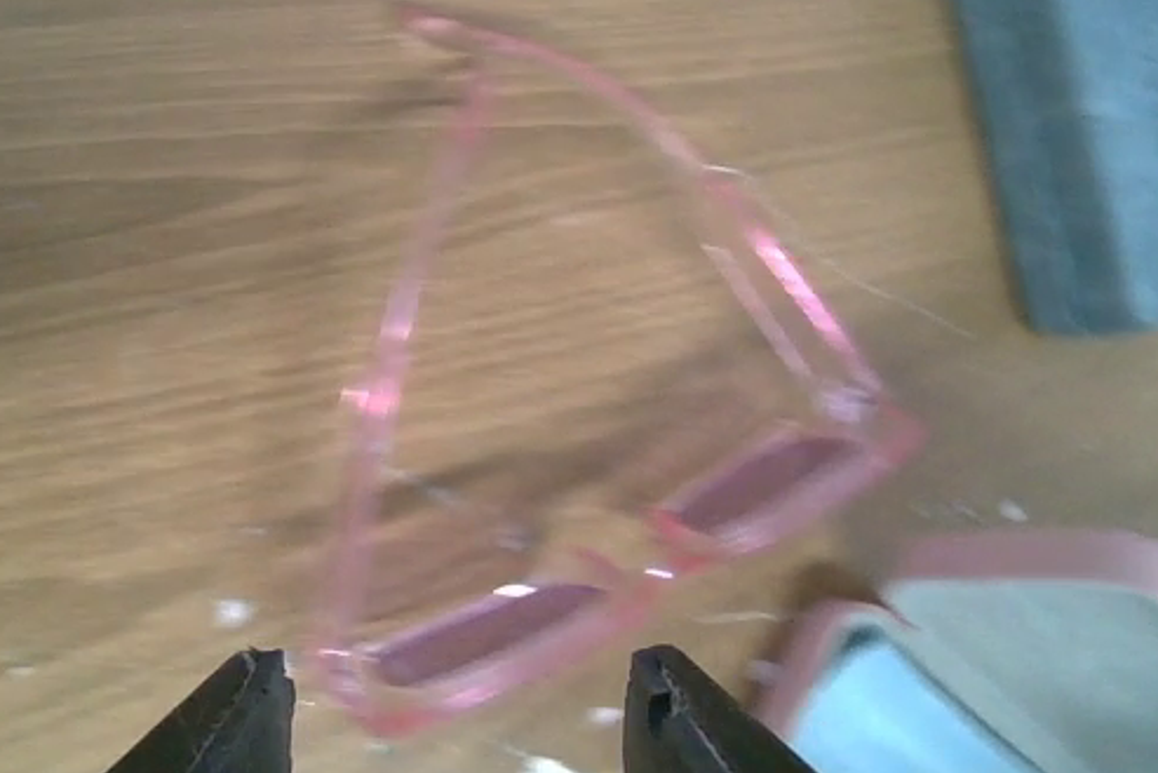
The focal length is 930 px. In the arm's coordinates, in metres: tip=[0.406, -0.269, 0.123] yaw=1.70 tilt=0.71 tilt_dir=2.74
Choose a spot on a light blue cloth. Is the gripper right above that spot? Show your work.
Light blue cloth: pixel (903, 750)
Where the gripper would land: (256, 615)
Offset right in the picture ≈ 0.173 m
Offset up in the picture ≈ -0.044 m
Picture right, in the arm's axes = (cos(yaw), sin(yaw)) = (cos(1.70), sin(1.70)) = (-0.129, 0.992)
Picture up, in the arm's axes = (-sin(yaw), cos(yaw)) = (-0.992, -0.129)
Move = offset right × picture right + offset up × picture up = 0.173 × (-0.129, 0.992) + (-0.044) × (-0.992, -0.129) = (0.021, 0.177) m
Target = tip + move = (0.406, -0.269) + (0.021, 0.177) = (0.427, -0.092) m
Length of the move = √(0.021² + 0.177²) = 0.178 m
Lined up (within 0.02 m)? 0.178 ≥ 0.02, so no
